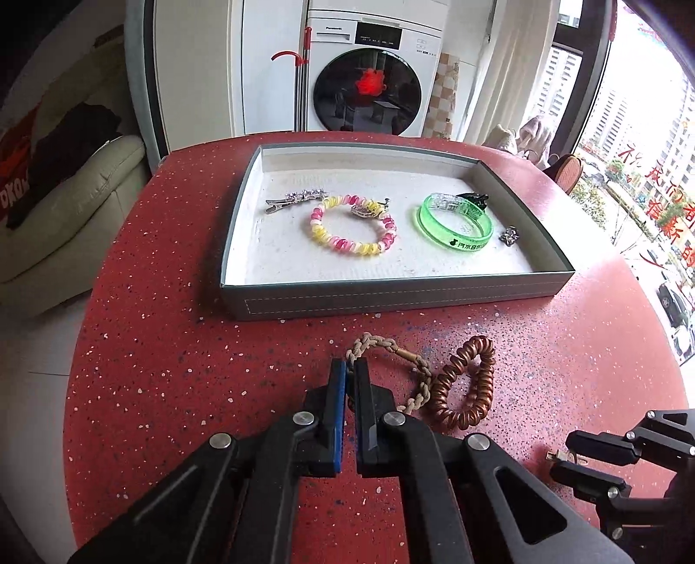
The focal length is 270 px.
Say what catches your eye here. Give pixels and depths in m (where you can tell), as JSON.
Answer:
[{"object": "tangled copper coil tie", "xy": [462, 386]}, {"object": "window", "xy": [651, 186]}, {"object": "beige braided cord bracelet", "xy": [393, 368]}, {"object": "washing machine", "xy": [369, 77], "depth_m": 0.874}]

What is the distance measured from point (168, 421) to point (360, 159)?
319 mm

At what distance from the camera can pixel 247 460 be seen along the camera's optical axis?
0.06 m

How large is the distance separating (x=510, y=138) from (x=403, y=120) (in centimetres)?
57.6

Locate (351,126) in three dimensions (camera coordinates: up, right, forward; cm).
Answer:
(79.4, 0.6, 106.6)

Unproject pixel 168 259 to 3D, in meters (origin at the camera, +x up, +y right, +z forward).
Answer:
(0.033, -0.160, 0.196)

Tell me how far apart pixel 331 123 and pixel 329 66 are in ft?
0.94

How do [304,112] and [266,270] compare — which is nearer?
[266,270]

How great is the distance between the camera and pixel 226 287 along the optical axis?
136 millimetres

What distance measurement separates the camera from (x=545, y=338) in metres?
0.18

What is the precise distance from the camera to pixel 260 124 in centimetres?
99.1

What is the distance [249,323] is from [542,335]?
0.755 feet

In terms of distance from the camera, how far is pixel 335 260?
203 millimetres

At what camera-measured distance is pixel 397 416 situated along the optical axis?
0.259ft

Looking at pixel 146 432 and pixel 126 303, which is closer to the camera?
pixel 146 432

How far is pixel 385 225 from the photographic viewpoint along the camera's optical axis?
0.22 meters

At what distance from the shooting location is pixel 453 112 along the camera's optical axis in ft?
3.57

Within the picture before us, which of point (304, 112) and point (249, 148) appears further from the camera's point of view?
point (304, 112)
